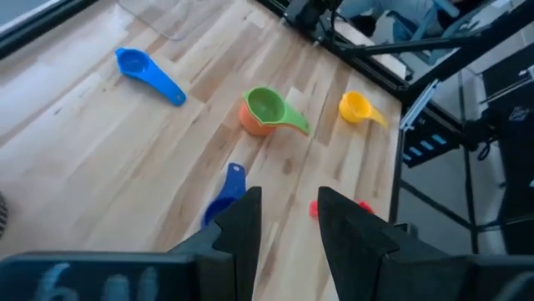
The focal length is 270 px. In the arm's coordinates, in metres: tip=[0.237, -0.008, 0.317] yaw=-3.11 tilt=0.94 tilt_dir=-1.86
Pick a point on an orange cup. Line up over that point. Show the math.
Orange cup: pixel (253, 123)
Where the gripper would land: (182, 276)
Error right in the image ≈ 0.080 m
Error up in the image ≈ 0.257 m
Image right, in the arm's axes = (cos(yaw), sin(yaw)) = (cos(-3.11), sin(-3.11)) = (-1.000, -0.032)
Image up, in the arm's axes = (-sin(yaw), cos(yaw)) = (0.032, -1.000)
Move = error right · image right + error up · image up = 0.080 · (-1.000, -0.032) + 0.257 · (0.032, -1.000) = (-0.072, -0.260) m
New position = tip + move = (0.237, -0.008) + (-0.072, -0.260) = (0.165, -0.268) m
Distance to move = √((-0.072)² + (-0.260)²) = 0.270 m
Lined up before the move (within 0.02 m)? 0.270 ≥ 0.02, so no
